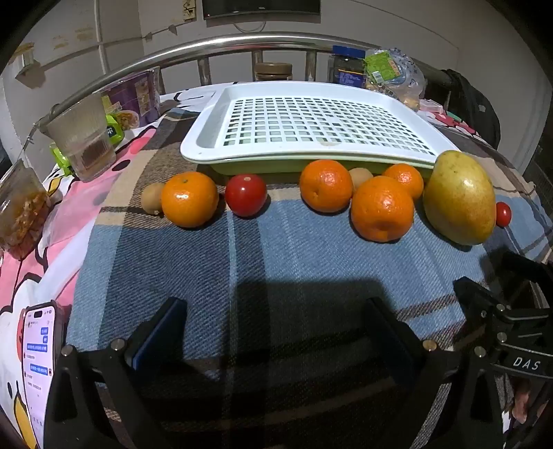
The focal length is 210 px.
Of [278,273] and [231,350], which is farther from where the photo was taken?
[278,273]

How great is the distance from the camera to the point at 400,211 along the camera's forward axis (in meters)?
0.110

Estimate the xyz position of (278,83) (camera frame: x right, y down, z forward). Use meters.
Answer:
(0.008, -0.257, 0.287)

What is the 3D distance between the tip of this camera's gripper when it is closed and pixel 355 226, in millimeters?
69

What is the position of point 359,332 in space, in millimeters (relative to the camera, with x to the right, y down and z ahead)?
(46, 50, 99)

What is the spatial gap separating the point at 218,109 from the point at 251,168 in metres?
0.134

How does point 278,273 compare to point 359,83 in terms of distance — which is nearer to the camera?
point 278,273

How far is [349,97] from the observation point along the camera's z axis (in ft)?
0.982

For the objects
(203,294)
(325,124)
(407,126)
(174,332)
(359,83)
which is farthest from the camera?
(359,83)

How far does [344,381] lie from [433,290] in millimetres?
86

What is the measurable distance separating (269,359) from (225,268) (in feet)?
0.190

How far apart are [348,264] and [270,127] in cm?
17.7

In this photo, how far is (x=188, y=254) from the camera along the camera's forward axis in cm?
13.0

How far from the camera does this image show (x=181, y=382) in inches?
3.21

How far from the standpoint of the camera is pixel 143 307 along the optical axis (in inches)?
4.12

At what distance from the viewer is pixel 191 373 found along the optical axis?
0.085 m

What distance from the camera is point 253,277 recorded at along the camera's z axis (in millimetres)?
121

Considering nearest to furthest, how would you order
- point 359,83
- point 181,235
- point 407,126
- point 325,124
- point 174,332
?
point 174,332 < point 181,235 < point 325,124 < point 407,126 < point 359,83

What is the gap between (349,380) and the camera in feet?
0.273

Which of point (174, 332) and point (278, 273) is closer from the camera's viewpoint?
point (174, 332)

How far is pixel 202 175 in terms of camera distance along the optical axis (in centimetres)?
13.5

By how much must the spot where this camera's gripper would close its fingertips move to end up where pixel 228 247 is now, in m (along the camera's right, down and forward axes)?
(-0.028, -0.028, 0.003)

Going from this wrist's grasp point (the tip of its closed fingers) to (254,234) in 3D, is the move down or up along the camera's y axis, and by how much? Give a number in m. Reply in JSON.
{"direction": "up", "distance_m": 0.037}

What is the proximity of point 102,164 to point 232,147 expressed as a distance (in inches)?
8.41

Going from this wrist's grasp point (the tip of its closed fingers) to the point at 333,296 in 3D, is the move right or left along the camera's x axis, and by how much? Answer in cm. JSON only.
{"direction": "right", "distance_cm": 3.4}

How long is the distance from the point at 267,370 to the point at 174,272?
0.079 meters

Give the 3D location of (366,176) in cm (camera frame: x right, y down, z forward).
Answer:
(7.2, -4.7, 14.9)
